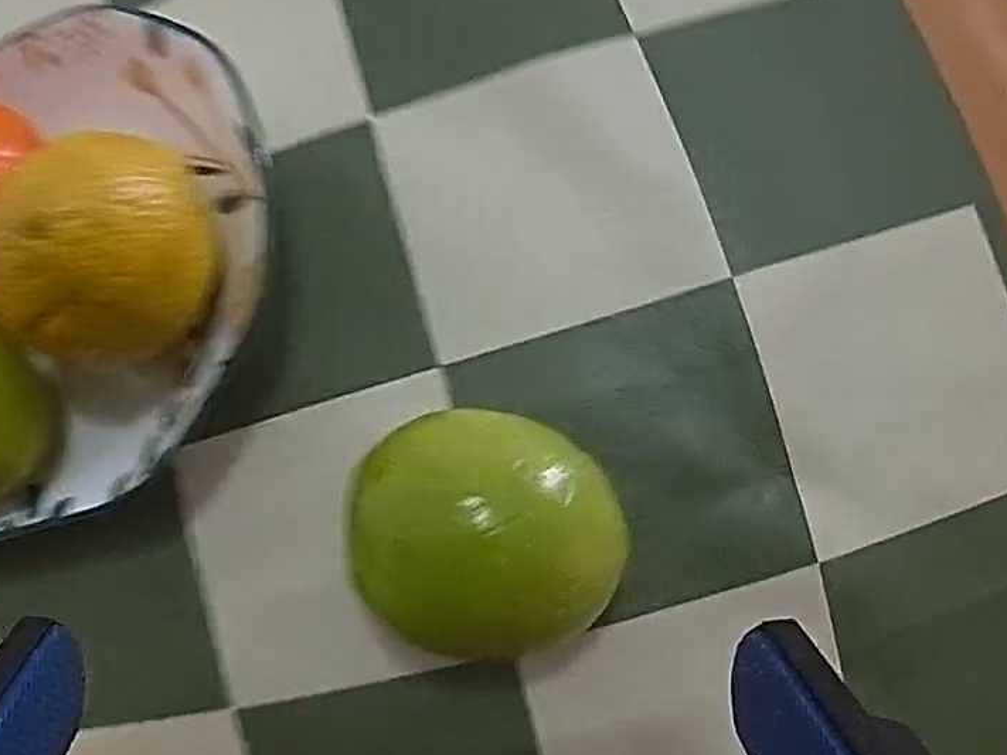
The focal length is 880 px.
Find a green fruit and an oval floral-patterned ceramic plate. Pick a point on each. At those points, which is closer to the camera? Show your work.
Green fruit: at (485, 527), depth ~ 16.9 cm
Oval floral-patterned ceramic plate: at (99, 67), depth ~ 24.8 cm
Depths: 16.9 < 24.8
Closer to the camera: green fruit
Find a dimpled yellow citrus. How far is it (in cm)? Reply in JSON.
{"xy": [99, 259], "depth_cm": 18.7}
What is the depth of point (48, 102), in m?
0.257
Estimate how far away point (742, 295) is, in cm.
21.0
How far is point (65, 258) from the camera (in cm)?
18.5
